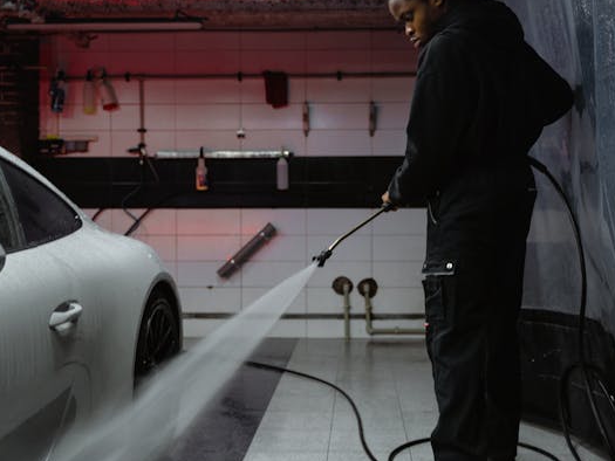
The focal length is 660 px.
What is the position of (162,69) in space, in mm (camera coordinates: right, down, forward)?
(-1279, -1417, 5851)

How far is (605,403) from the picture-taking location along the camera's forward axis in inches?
93.7

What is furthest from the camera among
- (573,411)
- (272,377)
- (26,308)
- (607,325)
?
(272,377)

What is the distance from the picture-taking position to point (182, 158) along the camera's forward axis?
228 inches

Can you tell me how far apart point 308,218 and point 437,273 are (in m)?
3.87

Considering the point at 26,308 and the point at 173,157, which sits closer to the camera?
the point at 26,308

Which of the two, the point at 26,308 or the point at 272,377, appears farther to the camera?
the point at 272,377

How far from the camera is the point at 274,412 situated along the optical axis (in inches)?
135

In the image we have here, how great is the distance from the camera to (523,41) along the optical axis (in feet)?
6.82

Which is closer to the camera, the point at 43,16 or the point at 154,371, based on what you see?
the point at 154,371

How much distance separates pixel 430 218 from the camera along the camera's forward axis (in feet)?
6.71

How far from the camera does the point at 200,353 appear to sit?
5594mm

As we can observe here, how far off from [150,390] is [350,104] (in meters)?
4.08

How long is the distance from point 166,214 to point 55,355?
442cm

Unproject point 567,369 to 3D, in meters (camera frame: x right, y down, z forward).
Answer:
(1.04, 0.56, 2.61)

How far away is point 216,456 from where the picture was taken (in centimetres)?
273

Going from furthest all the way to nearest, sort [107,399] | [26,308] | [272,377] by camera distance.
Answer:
[272,377] → [107,399] → [26,308]

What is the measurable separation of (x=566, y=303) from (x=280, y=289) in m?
3.50

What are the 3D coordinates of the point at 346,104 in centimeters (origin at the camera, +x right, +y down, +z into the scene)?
(34, -110, 576)

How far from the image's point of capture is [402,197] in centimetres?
204

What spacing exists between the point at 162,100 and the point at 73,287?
4.50 metres

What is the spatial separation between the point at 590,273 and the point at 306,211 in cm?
359

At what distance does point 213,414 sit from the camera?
11.2 feet
